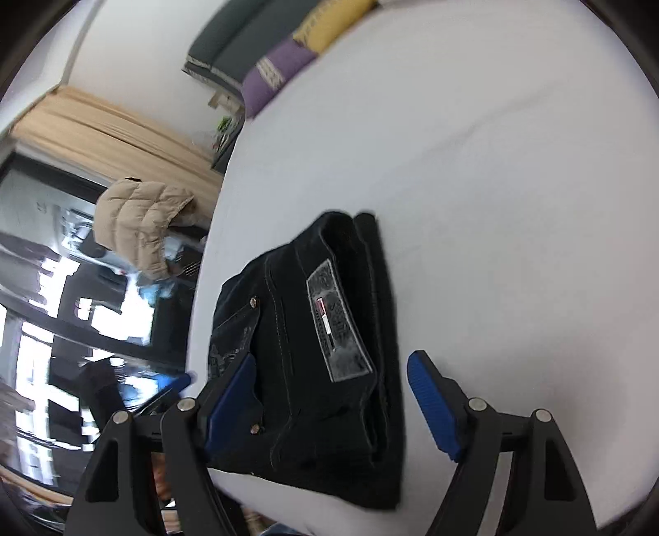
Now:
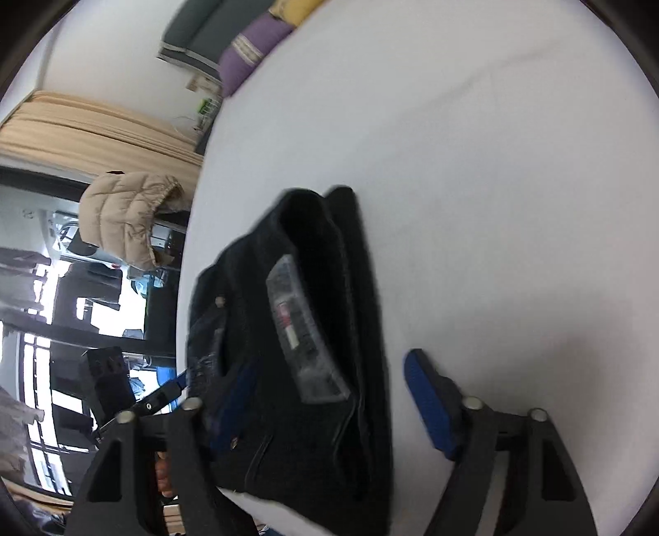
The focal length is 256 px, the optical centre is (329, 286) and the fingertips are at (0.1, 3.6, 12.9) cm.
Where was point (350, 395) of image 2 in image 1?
[373, 370]
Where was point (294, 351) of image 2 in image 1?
[329, 335]
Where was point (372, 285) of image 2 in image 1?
[389, 291]
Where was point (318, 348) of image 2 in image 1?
[349, 332]
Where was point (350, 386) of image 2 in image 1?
[373, 364]
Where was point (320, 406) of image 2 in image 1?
[347, 382]
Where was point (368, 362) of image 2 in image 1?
[386, 347]
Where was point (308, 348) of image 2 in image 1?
[340, 333]
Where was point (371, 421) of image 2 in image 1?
[388, 395]
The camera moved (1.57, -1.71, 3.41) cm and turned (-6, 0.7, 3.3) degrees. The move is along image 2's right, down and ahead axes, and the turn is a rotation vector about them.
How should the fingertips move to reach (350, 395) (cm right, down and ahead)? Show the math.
Same point in image 1: (373, 370)
Lens distortion: small
With the camera's turn undone = (373, 370) rotated by (6, -0.7, -3.3) degrees = (372, 339)
Parallax in y = 339 − 395 = -56 px
Pixels from centre = 339 − 286 = 53 px
Depth = (focal length × move down − pixels from centre × move ahead) ÷ parallax = (256 × (-1.71) − 53 × 3.41) ÷ (-56) = (-437.76 − 180.73) ÷ (-56) = -618.49 ÷ (-56) = 11.0 cm
Right of the camera ≈ 0.9 cm
Down from the camera ≈ 5.1 cm
Offset = (right, down, depth) − fingertips = (0.9, 5.1, 11.0) − (0.1, 3.6, 12.9) = (0.8, 1.5, -1.9) cm
Would closing now pinch that exact spot? yes
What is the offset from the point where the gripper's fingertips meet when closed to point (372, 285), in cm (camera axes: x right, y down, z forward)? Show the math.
Same point in image 1: (389, 291)
Lens distortion: small
With the camera's turn undone = (389, 291) rotated by (6, -0.7, -3.3) degrees = (385, 261)
Parallax in y = 261 − 285 = -24 px
Pixels from centre = 261 − 286 = -25 px
Depth = (focal length × move down − pixels from centre × move ahead) ÷ parallax = (256 × (-1.71) − (-25) × 3.41) ÷ (-24) = (-437.76 − (-85.25)) ÷ (-24) = -352.51 ÷ (-24) = 14.7 cm
Right of the camera = (x − centre x) × depth ÷ focal length = (372 − 329) × 14.7 ÷ 256 = 2.5 cm
Down from the camera = (y − centre y) × depth ÷ focal length = (285 − 286) × 14.7 ÷ 256 = -0.1 cm
Offset = (right, down, depth) − fingertips = (2.5, -0.1, 14.7) − (0.1, 3.6, 12.9) = (2.4, -3.7, 1.8) cm
Would closing now pinch that exact spot? no
